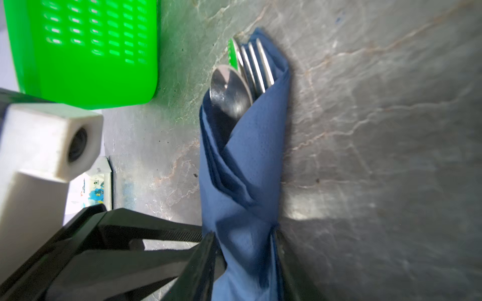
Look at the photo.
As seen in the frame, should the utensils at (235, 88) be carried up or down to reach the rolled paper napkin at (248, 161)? down
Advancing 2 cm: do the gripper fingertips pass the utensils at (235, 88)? no
